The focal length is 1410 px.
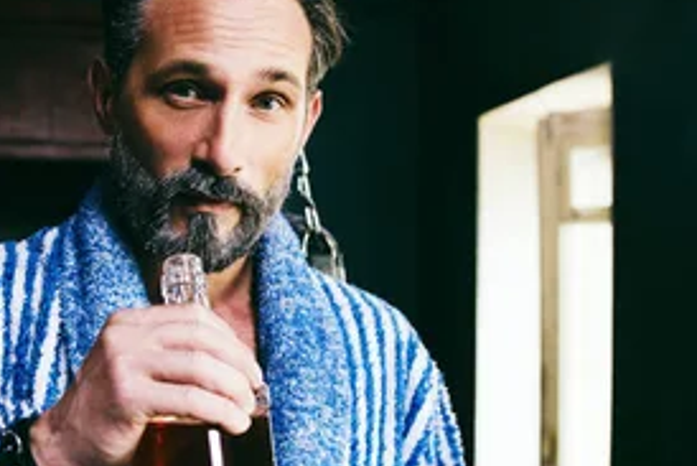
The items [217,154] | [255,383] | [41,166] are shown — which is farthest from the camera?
[41,166]

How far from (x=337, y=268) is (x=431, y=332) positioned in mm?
4346

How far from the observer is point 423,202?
6.28 metres

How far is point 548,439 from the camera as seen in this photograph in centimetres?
557

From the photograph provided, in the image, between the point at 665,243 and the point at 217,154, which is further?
the point at 665,243

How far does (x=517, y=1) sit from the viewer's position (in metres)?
5.27

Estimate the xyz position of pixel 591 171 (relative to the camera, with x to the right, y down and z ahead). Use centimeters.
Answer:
(92, -23, 554)

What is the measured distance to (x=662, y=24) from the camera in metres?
4.17

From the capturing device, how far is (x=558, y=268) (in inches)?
221

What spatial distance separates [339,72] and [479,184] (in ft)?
3.16

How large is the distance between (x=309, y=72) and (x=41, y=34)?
486cm

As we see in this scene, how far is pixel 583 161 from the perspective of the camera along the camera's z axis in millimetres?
5548

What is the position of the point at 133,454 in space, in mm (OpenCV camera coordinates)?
(-149, 154, 962)

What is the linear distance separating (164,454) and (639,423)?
3518mm

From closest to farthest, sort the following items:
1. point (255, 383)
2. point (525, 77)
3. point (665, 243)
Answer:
point (255, 383) < point (665, 243) < point (525, 77)

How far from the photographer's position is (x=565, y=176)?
5568 millimetres

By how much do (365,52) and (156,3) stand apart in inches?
196

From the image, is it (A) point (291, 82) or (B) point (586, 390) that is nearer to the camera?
(A) point (291, 82)

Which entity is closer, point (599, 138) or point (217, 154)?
point (217, 154)

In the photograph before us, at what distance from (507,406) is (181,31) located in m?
4.40

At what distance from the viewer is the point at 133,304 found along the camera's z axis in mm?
1306

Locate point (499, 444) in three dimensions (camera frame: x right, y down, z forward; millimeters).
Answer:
(589, 827, 5564)

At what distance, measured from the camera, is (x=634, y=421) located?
4.32 meters
